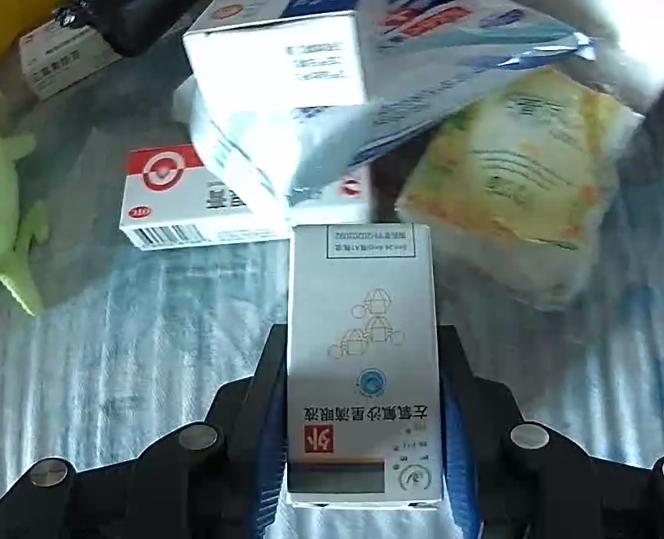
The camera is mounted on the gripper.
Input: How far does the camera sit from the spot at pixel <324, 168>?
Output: 4.5 inches
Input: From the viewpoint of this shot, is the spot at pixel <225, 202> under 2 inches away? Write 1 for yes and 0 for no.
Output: 0
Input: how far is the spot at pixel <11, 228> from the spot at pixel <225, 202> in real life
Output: 3.0 inches
